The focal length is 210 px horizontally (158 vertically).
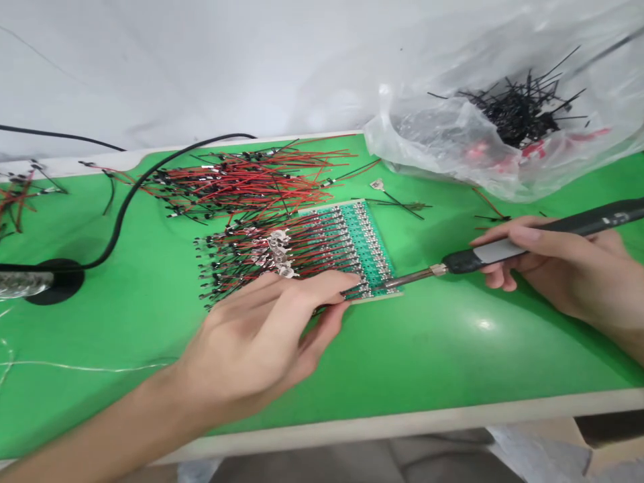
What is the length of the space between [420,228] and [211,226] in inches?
8.43

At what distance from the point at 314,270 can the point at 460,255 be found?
4.78 inches

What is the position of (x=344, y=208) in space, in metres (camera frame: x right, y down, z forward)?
(0.023, -0.044, 0.215)

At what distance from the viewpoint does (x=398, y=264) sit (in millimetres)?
210

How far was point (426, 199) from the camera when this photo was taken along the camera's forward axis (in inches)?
8.99

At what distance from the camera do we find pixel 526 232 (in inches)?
5.58

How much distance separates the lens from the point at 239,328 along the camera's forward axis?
0.341 ft

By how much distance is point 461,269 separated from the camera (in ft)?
0.53

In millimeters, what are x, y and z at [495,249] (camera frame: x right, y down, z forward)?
(127, 7, 155)

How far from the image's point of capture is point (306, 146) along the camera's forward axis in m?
0.25

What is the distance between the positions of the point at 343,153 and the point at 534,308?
10.99 inches

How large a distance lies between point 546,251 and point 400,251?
10.2cm

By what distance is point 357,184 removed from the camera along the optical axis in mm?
235

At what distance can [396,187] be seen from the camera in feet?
0.77

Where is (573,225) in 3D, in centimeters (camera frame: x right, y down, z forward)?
(17.6, -1.5, 14.8)

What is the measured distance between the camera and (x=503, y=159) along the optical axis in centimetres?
17.7
